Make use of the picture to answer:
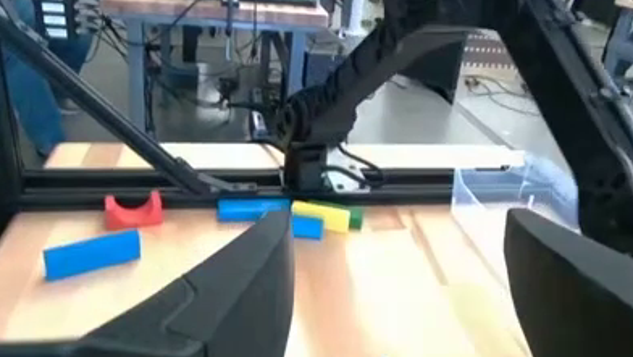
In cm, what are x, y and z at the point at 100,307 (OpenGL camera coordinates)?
(-20.3, -12.1, -51.2)

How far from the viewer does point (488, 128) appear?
3.281 metres

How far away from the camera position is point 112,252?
1.839 ft

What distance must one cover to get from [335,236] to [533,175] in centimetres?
32.4

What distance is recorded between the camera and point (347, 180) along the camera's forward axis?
0.728 m

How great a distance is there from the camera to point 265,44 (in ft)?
9.470

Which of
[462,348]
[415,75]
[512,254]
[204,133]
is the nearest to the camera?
[512,254]

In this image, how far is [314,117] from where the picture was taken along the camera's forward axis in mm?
631

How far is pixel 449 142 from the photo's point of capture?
3033 mm

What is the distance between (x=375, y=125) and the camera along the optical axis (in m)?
3.163

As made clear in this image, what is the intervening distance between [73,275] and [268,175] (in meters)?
0.273

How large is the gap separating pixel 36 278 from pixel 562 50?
1.712 ft

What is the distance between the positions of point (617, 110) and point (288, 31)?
1.694m

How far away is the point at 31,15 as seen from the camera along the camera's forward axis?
1.801 metres

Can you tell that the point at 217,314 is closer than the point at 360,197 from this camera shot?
Yes

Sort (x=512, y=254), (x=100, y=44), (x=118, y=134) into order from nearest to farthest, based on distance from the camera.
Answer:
(x=512, y=254) → (x=118, y=134) → (x=100, y=44)

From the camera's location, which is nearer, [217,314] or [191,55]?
[217,314]

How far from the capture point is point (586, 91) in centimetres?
32.4

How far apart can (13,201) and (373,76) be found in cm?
44.0

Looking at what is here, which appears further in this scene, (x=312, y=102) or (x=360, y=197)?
(x=360, y=197)

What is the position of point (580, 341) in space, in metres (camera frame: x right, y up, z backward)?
(0.039, -0.024, -0.077)

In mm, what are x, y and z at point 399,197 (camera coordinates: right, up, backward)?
(117, -26, -727)
